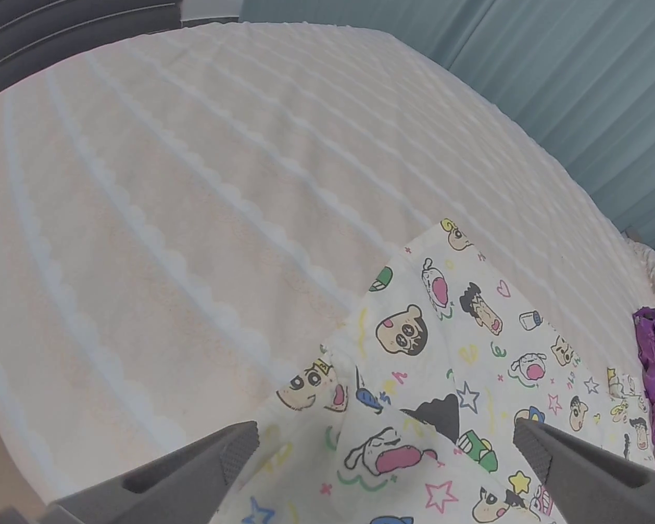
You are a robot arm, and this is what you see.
In terms of distance from the camera, does the spot at pixel (x=602, y=366) exceed the spot at pixel (x=348, y=485)? -> yes
Can you tell how far the spot at pixel (x=422, y=331) is from the camera in inches? Round it. Number only. -> 8
Does the camera see the spot at pixel (x=444, y=132) at a greater distance than the spot at pixel (x=296, y=241)? -> yes
The spot at pixel (x=395, y=341) — depth in inches? Round it. Number only. -> 8
What's the straight distance from the spot at pixel (x=348, y=485) over to the spot at pixel (x=602, y=366) in inches? Round it. Number only. -> 18
